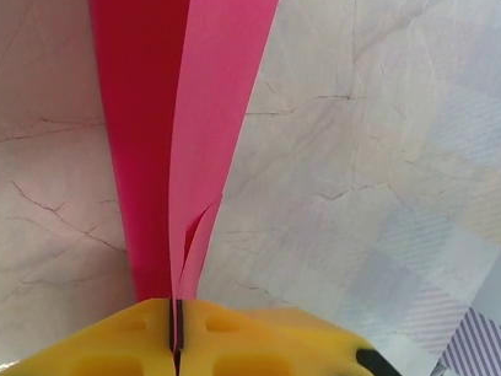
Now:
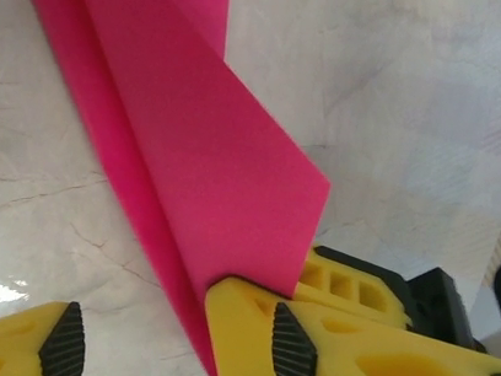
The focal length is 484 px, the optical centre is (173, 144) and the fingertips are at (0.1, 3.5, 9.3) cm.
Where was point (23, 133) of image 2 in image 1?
out of view
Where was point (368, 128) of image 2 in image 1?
[404, 78]
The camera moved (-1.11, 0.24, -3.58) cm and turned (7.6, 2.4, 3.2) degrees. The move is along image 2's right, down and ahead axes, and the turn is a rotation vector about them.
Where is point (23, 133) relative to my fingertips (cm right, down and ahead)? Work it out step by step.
Match in image 1: out of view, so can't triangulate
Depth ≈ 12.9 cm
Right of the camera = (x - centre x) · depth / focal length = (23 - 173) · 12.9 / 484 = -4.0 cm
Down from the camera = (y - centre y) · depth / focal length = (133 - 144) · 12.9 / 484 = -0.3 cm
From the fingertips = (right, down, depth) - fingertips = (-4.0, -0.3, 12.9) - (0.1, 3.5, 9.3) = (-4.1, -3.8, 3.6) cm
Would the fingertips close on that exact spot? no
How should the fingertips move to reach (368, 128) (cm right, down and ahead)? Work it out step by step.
Match in image 1: (404, 78)
Lens distortion: small
Corrected for the turn = (404, 78) rotated by (-7.6, -2.4, -3.2) degrees = (375, 131)
Shift in x = 375 - 368 = 7 px, too small to triangulate
Depth ≈ 26.5 cm
Right of the camera = (x - centre x) · depth / focal length = (368 - 173) · 26.5 / 484 = 10.7 cm
Down from the camera = (y - centre y) · depth / focal length = (128 - 144) · 26.5 / 484 = -0.9 cm
From the fingertips = (right, down, depth) - fingertips = (10.7, -0.9, 26.5) - (0.1, 3.5, 9.3) = (10.6, -4.4, 17.2) cm
Would the fingertips close on that exact spot? no
